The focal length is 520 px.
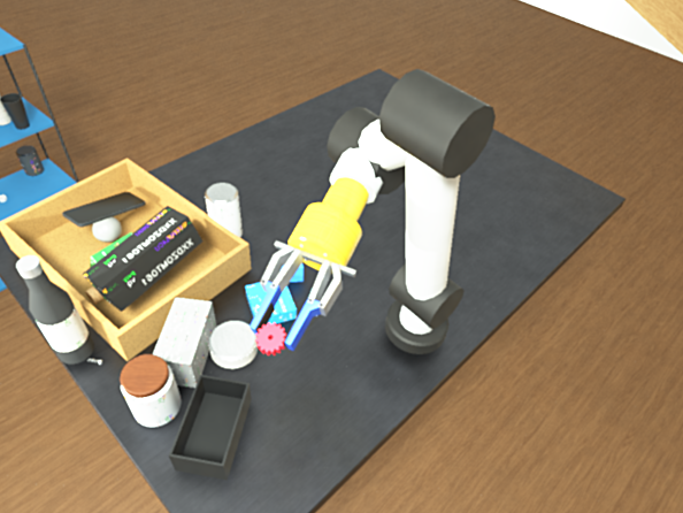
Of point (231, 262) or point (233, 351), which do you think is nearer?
point (233, 351)

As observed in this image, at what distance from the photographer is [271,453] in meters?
0.82

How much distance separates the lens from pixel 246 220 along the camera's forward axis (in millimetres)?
1186

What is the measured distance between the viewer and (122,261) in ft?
3.00

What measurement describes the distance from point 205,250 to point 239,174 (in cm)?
27.0

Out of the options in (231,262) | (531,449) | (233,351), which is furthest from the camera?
(531,449)

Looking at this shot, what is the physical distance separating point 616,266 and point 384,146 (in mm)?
2235

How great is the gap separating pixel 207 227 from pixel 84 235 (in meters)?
0.28

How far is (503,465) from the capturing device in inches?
70.44

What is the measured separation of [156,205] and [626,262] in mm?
2231

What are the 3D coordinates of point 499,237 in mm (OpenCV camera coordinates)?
(365, -44, 1202)

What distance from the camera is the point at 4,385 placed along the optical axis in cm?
186.6

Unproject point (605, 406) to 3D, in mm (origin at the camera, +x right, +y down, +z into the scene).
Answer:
(1003, 570, 1971)

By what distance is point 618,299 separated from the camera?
2344mm

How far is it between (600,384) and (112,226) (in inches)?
73.36

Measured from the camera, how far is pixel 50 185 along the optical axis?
7.068ft

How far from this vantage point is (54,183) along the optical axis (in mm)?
2166

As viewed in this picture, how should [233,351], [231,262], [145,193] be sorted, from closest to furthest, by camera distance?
[233,351], [231,262], [145,193]

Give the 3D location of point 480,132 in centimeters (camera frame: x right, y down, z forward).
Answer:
(15.5, -13.9, 58.4)

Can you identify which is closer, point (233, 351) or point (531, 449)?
point (233, 351)

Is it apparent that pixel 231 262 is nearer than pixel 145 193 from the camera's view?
Yes

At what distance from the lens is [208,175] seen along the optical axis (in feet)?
4.22

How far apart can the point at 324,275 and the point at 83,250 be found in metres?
0.68
